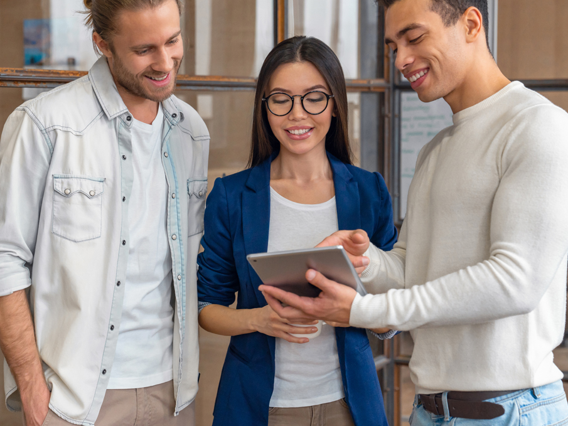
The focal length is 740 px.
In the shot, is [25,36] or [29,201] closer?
[29,201]

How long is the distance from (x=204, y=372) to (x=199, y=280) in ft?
2.91

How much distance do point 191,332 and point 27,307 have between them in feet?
1.28

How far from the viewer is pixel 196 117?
1883 mm

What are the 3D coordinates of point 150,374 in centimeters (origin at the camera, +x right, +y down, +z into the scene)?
(-30, 37, 167)

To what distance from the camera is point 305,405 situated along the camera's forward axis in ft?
5.40

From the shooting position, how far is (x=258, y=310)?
162cm

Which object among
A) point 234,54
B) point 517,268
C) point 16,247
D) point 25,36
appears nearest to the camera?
point 517,268

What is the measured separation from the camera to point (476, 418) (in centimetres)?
137

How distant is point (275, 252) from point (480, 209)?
38 centimetres

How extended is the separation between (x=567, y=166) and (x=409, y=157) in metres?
2.08

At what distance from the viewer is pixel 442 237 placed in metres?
1.41

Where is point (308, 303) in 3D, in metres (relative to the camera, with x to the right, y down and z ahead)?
(0.05, 0.17, 1.43)

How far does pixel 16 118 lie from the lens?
1.55m

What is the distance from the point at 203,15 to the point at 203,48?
0.11 meters

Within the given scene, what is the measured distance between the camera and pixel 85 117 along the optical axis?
1596 mm

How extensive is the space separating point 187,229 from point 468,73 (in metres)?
0.73

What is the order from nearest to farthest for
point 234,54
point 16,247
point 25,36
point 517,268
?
1. point 517,268
2. point 16,247
3. point 25,36
4. point 234,54

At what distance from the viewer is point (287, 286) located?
145cm

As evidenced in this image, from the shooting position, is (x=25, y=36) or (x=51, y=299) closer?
(x=51, y=299)

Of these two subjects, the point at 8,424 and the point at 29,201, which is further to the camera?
the point at 8,424

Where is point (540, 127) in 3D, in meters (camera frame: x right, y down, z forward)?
(0.44, -0.15, 1.28)

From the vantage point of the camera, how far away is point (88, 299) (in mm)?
1562
